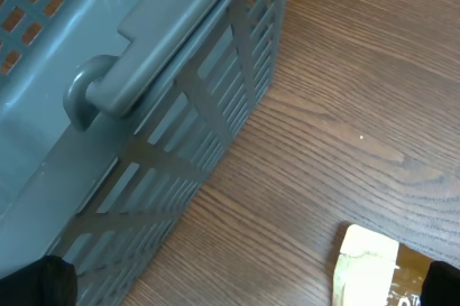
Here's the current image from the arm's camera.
How far to the side of the end effector does the basket @ column 18, row 92 lie? Report lengths in centimeters. left by 23.7
Robot self-check: advance 13 centimeters in gripper direction; still short of the basket @ column 18, row 92? (yes/no) Yes.
